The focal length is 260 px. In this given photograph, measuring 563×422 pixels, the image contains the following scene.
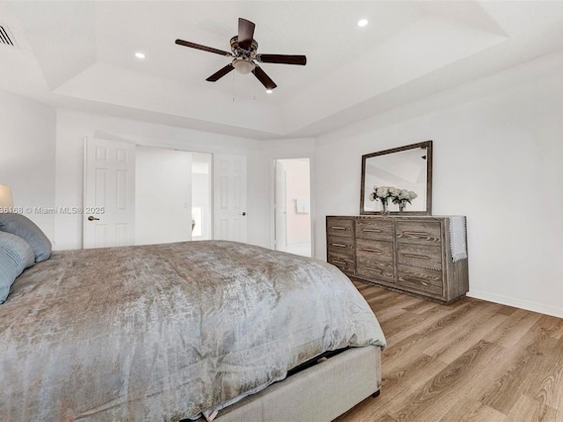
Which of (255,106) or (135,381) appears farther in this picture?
(255,106)

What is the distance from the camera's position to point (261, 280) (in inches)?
46.3

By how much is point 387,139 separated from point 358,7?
1.81m

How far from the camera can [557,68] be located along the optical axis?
2275mm

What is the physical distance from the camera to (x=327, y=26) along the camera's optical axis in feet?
8.36

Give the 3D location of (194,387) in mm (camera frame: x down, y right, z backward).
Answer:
(586, -284, -888)

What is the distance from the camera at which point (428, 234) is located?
2.72m

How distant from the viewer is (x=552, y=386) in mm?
1372

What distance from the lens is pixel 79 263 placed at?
1.62 m

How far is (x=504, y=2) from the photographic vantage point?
1.82 m

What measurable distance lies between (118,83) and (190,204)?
3018 millimetres

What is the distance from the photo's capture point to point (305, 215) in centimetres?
704

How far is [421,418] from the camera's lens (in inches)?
48.0

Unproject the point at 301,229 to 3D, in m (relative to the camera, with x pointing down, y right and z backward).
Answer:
(0.48, 0.55, -6.89)

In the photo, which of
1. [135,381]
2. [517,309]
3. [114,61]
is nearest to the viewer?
[135,381]

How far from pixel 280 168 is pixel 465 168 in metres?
3.48

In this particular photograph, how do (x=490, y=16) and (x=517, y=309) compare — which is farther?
(x=517, y=309)

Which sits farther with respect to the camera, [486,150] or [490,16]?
[486,150]

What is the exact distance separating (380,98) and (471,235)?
6.33ft

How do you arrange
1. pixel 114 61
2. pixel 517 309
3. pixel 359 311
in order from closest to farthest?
pixel 359 311, pixel 517 309, pixel 114 61

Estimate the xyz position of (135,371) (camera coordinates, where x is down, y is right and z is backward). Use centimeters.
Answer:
(48, -44, -81)

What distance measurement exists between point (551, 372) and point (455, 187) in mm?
1995

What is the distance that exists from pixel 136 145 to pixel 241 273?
3755 mm
